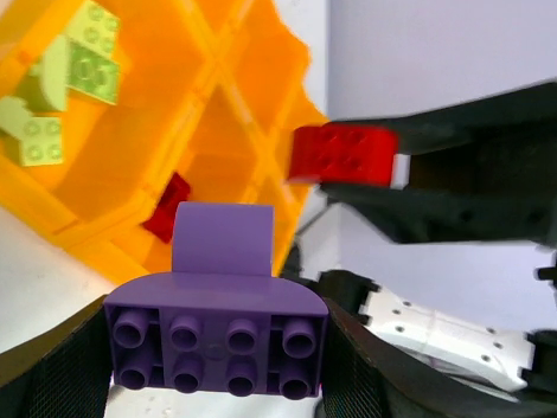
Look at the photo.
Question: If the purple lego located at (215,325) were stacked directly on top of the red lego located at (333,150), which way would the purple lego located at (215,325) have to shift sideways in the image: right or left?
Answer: Right.

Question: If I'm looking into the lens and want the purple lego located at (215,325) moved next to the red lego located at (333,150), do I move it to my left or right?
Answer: Left.

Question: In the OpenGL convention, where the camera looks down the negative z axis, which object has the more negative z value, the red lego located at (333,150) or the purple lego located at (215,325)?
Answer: The red lego.

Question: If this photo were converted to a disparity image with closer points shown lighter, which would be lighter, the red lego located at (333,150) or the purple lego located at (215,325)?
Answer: The purple lego.

